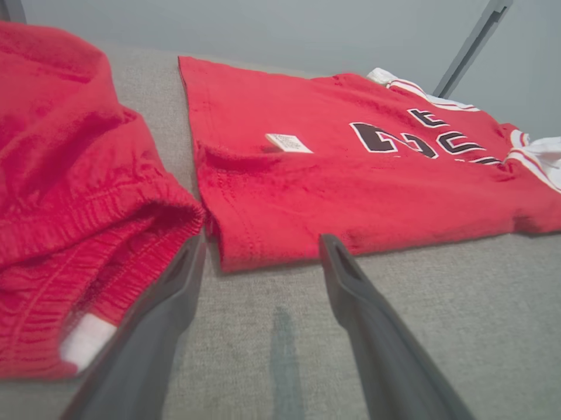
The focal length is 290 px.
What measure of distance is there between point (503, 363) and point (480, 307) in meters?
0.030

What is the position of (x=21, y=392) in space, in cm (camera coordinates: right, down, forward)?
(-8.9, 6.3, 8.8)

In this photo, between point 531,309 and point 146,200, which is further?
point 531,309

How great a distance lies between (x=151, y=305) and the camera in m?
0.073

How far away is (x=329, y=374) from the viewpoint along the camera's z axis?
0.399 feet

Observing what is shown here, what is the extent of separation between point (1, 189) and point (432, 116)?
0.352 metres

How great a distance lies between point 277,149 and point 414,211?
0.097 meters

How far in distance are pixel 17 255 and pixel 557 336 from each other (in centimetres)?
28.5

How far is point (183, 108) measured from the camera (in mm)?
226

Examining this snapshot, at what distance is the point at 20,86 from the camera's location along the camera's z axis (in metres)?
0.127

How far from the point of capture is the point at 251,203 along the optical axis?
6.13 inches

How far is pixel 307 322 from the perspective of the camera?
0.435ft

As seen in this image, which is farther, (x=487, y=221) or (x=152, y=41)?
(x=152, y=41)

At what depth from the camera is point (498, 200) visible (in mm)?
213

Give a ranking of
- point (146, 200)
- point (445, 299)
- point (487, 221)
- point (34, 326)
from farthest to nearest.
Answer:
1. point (487, 221)
2. point (445, 299)
3. point (146, 200)
4. point (34, 326)

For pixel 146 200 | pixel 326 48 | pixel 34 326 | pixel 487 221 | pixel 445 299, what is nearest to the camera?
pixel 34 326

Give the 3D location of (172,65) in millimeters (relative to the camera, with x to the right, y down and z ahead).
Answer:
(-107, -143, 281)

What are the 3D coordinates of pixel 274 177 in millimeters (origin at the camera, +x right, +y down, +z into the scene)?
(-3, -19, 174)

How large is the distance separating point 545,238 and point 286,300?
0.231 meters

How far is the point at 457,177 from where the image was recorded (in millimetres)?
237

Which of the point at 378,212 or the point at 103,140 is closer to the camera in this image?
the point at 103,140

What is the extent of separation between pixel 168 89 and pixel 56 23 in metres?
0.476

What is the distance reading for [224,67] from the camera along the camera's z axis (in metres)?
0.295
